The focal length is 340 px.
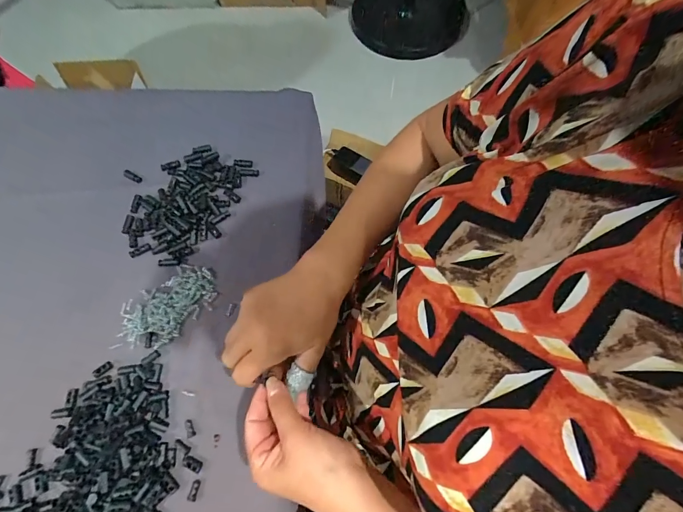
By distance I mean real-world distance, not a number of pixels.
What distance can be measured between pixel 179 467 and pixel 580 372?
0.356 m

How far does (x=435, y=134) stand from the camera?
1.189 feet

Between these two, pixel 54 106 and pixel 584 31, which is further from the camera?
pixel 54 106

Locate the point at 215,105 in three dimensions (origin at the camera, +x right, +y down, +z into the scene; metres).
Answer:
(-0.199, -0.236, 0.536)

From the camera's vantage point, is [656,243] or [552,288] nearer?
[656,243]

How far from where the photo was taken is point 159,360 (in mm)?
376

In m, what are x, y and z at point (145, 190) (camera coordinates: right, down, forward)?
(-0.270, -0.091, 0.470)

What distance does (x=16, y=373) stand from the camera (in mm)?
454

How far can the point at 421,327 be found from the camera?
24.5 centimetres

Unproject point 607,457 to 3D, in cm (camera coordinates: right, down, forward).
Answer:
(12.4, 9.4, 15.9)

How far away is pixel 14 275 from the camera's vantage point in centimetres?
47.7

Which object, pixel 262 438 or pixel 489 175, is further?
pixel 262 438

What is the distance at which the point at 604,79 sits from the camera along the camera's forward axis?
193 millimetres

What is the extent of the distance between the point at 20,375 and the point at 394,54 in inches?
62.87

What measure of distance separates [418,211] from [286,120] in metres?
0.362

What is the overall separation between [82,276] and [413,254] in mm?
481

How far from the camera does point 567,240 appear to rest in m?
0.189

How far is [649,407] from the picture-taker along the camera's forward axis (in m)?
0.148

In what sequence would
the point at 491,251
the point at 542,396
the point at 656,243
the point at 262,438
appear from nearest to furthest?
the point at 656,243
the point at 542,396
the point at 491,251
the point at 262,438

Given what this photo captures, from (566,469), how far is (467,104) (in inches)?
10.74

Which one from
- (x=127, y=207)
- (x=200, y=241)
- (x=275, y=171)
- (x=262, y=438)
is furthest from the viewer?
(x=275, y=171)

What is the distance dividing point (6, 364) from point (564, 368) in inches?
24.92

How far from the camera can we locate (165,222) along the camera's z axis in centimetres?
43.1
